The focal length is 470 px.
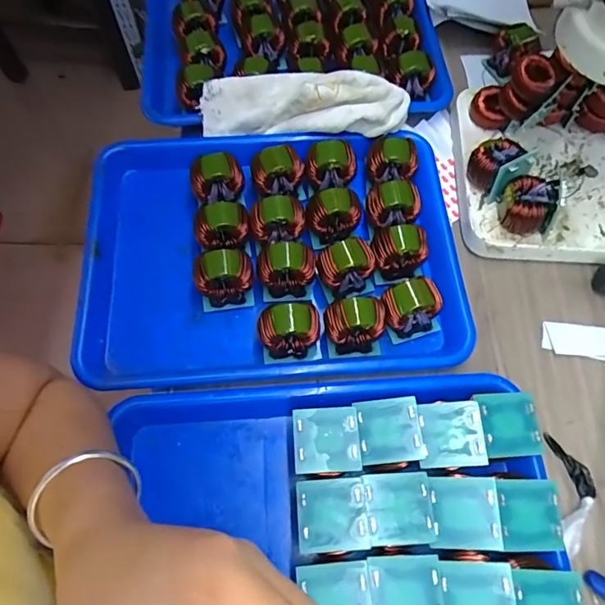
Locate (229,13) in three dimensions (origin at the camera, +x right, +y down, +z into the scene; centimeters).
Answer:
(-9.0, -35.7, 58.5)

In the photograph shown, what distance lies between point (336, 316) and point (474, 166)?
205 millimetres

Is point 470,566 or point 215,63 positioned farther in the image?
point 215,63

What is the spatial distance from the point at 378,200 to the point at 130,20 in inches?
54.90

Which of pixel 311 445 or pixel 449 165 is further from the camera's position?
pixel 449 165

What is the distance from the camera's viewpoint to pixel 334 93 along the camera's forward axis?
1.477 feet

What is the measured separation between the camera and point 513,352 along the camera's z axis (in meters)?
0.423

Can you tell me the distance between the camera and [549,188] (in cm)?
41.2

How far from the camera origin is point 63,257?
1.398 meters

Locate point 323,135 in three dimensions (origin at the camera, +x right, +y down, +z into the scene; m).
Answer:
(0.021, -0.167, 0.474)

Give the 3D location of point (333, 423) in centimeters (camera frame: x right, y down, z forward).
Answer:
(2.2, 8.8, 34.5)

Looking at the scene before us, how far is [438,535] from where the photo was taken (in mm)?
317

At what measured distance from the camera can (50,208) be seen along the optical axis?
1775 millimetres

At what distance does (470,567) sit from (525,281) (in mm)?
261

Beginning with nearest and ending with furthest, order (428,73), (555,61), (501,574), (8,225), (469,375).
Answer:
(501,574)
(469,375)
(555,61)
(428,73)
(8,225)

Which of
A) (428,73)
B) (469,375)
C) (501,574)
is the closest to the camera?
(501,574)

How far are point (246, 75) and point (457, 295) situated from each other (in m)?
0.305

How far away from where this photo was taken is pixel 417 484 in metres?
0.330

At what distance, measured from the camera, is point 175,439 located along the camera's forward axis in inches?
14.93

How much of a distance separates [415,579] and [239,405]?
0.561 ft

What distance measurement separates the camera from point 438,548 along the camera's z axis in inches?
12.40

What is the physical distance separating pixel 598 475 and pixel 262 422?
0.271 m

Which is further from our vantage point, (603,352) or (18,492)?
(603,352)
